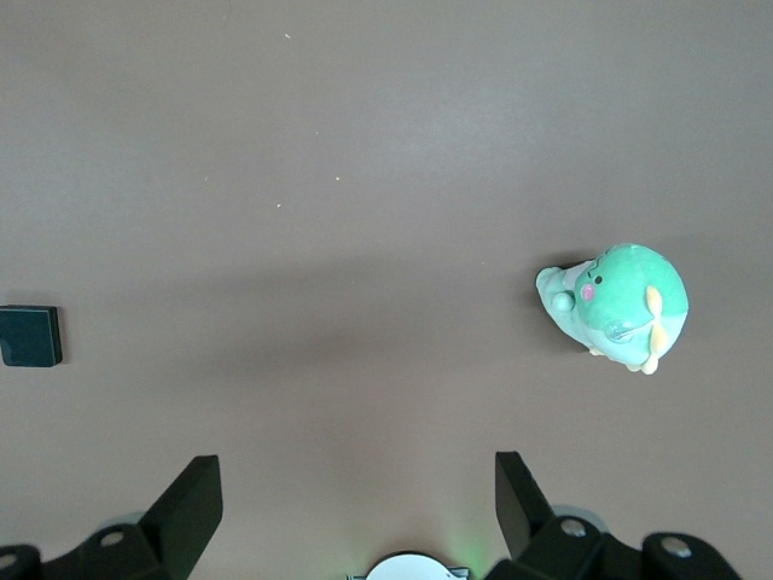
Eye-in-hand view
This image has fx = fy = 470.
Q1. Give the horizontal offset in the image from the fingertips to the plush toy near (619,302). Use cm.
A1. Right by 23.5 centimeters

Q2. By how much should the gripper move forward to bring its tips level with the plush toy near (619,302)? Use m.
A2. ~0.287 meters

